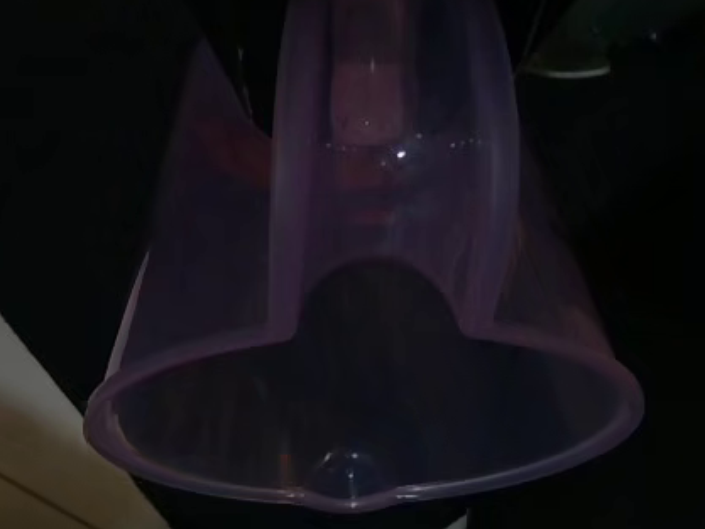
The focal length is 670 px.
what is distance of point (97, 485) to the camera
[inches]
27.4 inches.

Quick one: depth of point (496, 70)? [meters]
0.076 meters.

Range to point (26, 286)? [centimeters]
64.9 centimeters.

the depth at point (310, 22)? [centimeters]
7.7 centimeters.

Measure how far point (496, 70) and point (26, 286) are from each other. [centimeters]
66.9 centimeters.

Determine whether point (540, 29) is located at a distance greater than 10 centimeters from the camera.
No.

